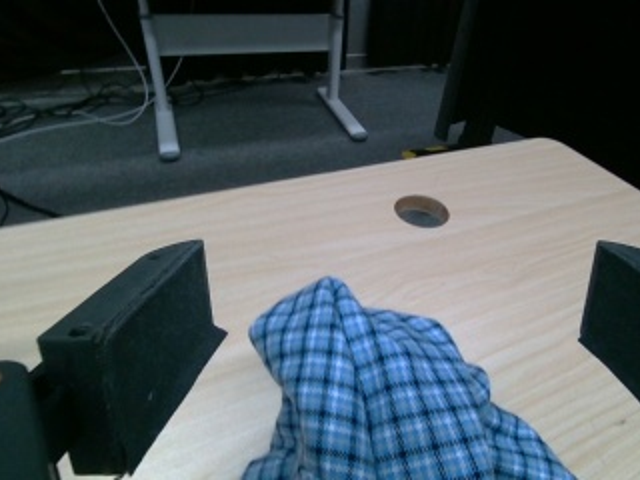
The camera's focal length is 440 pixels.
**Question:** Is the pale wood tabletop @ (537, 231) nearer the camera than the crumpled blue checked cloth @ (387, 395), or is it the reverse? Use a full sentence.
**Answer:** The nearer to the camera, of the pale wood tabletop @ (537, 231) and the crumpled blue checked cloth @ (387, 395), is the crumpled blue checked cloth.

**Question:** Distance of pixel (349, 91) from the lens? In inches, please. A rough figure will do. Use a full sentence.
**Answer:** In camera coordinates, pixel (349, 91) has a depth of 87 in.

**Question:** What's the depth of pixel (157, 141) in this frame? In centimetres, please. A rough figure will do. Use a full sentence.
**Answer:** In camera coordinates, pixel (157, 141) has a depth of 173 cm.

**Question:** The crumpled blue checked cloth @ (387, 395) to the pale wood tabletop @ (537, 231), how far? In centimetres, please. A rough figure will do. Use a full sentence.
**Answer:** Measured point to point, the crumpled blue checked cloth @ (387, 395) and the pale wood tabletop @ (537, 231) are 29 cm apart.

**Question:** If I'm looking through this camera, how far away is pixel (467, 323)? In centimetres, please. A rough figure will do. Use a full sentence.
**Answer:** The camera is separated from pixel (467, 323) by 29 cm.

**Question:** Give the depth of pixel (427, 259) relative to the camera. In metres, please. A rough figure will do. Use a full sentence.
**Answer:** From the lens, pixel (427, 259) is about 0.34 m away.

